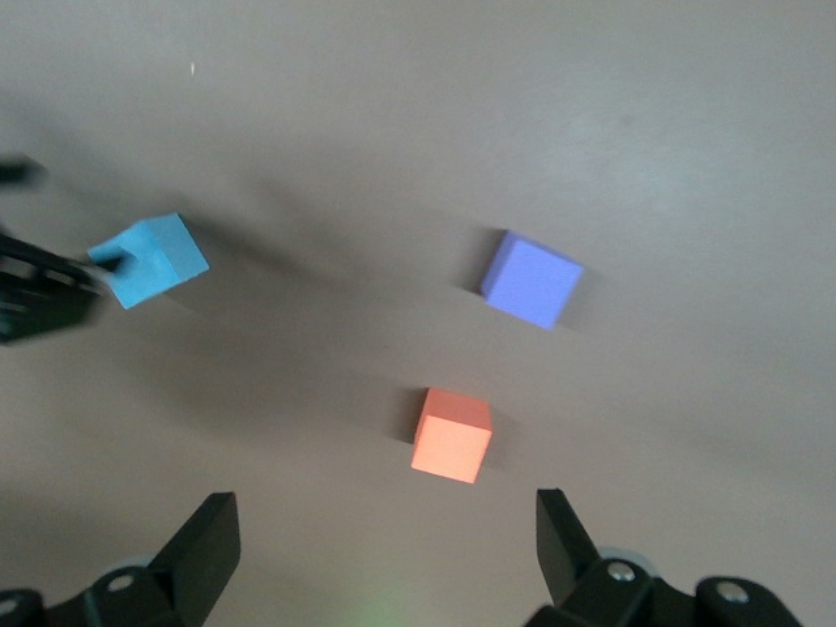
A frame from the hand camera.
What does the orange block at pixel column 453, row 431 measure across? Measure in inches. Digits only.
2.6
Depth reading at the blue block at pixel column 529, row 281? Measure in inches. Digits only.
16.5
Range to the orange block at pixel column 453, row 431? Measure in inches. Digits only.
18.4
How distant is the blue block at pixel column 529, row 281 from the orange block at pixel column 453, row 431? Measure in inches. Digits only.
6.1
